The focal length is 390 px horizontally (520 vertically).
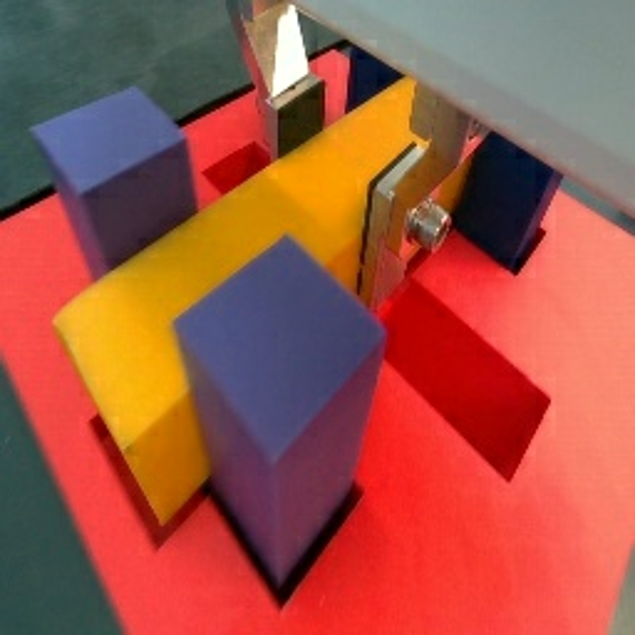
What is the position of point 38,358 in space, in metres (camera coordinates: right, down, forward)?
(-0.094, 0.010, 0.133)

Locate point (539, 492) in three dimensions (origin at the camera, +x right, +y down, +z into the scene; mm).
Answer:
(71, 40, 119)

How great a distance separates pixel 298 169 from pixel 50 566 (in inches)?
5.79

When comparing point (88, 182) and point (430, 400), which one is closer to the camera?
point (88, 182)

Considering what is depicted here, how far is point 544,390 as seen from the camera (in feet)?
0.450

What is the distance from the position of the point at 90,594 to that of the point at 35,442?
0.201 ft

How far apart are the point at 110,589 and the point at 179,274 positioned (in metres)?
0.064

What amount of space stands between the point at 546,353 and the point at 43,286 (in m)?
0.194

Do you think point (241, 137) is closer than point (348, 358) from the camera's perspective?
No

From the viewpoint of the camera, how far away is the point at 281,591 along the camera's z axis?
4.65 inches

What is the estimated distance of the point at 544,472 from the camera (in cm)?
12.2

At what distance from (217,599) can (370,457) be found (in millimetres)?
53

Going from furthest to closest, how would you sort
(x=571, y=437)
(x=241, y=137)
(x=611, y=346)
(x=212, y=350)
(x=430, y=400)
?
(x=241, y=137) → (x=430, y=400) → (x=611, y=346) → (x=571, y=437) → (x=212, y=350)

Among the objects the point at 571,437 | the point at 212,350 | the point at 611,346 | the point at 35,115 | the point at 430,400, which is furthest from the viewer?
the point at 35,115

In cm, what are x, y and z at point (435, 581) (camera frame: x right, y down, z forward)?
(3.4, 5.3, 10.5)

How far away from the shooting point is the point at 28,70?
0.809 ft

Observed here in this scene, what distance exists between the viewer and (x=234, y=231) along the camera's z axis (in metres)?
0.112

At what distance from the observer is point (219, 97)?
0.321 meters

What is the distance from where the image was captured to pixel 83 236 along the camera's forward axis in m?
0.111

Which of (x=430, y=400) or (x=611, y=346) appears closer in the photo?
(x=611, y=346)

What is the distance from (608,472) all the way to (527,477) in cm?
2.7

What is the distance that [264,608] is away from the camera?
9.9cm

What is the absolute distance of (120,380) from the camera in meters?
0.084
